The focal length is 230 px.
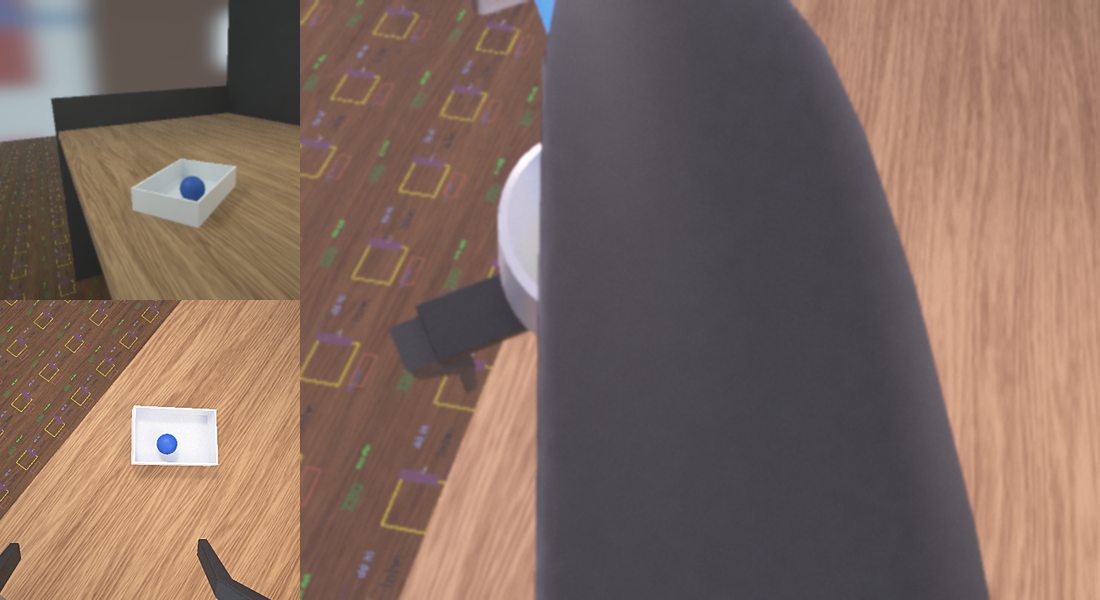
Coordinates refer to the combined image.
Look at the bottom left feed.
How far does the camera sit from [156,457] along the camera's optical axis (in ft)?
1.583

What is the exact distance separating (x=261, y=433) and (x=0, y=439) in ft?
3.792

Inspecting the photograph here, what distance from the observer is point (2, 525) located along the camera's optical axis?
413 millimetres

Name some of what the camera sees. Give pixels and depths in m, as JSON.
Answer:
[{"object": "tray", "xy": [179, 424], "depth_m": 0.502}, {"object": "ball", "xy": [166, 444], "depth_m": 0.447}]

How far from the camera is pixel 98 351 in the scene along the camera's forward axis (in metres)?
1.244

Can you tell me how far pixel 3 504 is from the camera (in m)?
1.058

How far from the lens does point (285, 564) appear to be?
0.509 m

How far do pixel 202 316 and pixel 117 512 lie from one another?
495 mm

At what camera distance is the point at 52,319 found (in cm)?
121.9

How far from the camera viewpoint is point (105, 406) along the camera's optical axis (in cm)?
47.9

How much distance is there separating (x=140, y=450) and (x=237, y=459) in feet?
0.721

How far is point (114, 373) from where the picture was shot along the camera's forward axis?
1246mm

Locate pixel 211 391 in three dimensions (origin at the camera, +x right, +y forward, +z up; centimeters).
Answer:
(13.8, 52.9, 13.4)

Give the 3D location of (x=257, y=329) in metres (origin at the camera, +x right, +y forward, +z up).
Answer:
(0.260, 0.573, 0.296)
